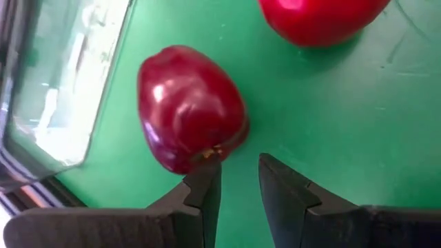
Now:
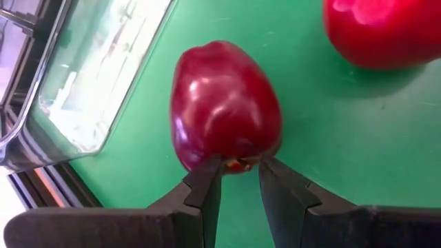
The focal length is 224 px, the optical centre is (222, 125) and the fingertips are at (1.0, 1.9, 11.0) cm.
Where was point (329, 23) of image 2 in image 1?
[264, 12]
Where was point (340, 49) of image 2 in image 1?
[282, 34]
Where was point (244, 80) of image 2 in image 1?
[203, 78]
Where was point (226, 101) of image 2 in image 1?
[188, 100]
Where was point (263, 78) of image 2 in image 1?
[220, 73]
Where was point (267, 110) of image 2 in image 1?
[229, 101]
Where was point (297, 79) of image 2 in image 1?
[253, 66]
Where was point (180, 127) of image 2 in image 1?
[151, 129]
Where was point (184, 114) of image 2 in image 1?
[152, 117]
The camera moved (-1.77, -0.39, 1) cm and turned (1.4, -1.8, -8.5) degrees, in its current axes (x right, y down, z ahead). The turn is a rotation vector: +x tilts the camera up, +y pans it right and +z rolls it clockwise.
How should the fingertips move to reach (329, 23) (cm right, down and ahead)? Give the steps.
In image 1: (264, 12)
Lens distortion: small
Corrected for the turn = (264, 12) rotated by (-1.4, 1.8, 8.5) degrees = (287, 26)
Shift in x = 287 − 329 = -42 px
Pixels from centre = 287 − 222 = 65 px
Depth = (focal length × move right − pixels from centre × move ahead) / shift = (224 × (-1.77) − 65 × 1) / (-42) = (-396.48 − 65) / (-42) = -461.48 / (-42) = 11.0 cm
Right of the camera = (x − centre x) × depth / focal length = (329 − 222) × 11.0 / 224 = 5.3 cm
Down from the camera = (y − centre y) × depth / focal length = (23 − 125) × 11.0 / 224 = -5.0 cm
Offset = (right, down, depth) − fingertips = (5.3, -5.0, 11.0) − (1.0, 1.9, 11.0) = (4.3, -6.9, 0.0) cm
Would the fingertips close on that exact spot? no
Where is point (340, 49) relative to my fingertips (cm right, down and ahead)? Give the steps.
In image 1: (282, 34)
Lens distortion: small
Corrected for the turn = (282, 34) rotated by (-1.4, 1.8, 8.5) degrees = (301, 50)
Shift in x = 301 − 340 = -39 px
Pixels from centre = 301 − 222 = 79 px
Depth = (focal length × move right − pixels from centre × move ahead) / shift = (224 × (-1.77) − 79 × 1) / (-39) = (-396.48 − 79) / (-39) = -475.48 / (-39) = 12.2 cm
Right of the camera = (x − centre x) × depth / focal length = (340 − 222) × 12.2 / 224 = 6.4 cm
Down from the camera = (y − centre y) × depth / focal length = (49 − 125) × 12.2 / 224 = -4.1 cm
Offset = (right, down, depth) − fingertips = (6.4, -4.1, 12.2) − (1.0, 1.9, 11.0) = (5.4, -6.0, 1.2) cm
Would the fingertips close on that exact spot? no
